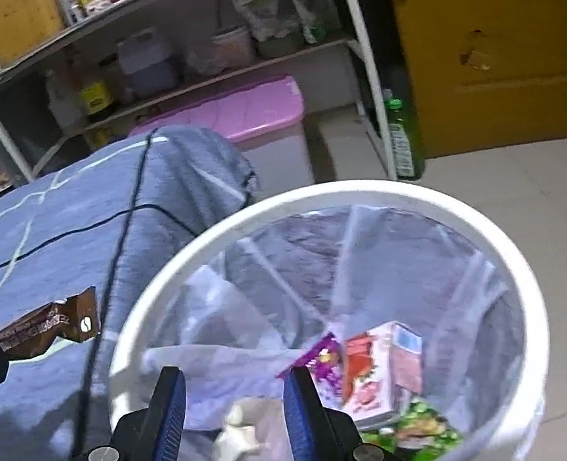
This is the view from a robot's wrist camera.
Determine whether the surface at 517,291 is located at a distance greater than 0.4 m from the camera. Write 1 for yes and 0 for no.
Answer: 0
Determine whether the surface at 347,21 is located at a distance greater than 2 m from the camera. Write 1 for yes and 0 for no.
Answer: 0
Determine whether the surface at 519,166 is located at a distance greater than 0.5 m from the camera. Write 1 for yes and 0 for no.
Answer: 1
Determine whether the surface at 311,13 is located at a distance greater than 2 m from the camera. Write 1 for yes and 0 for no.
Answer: 0
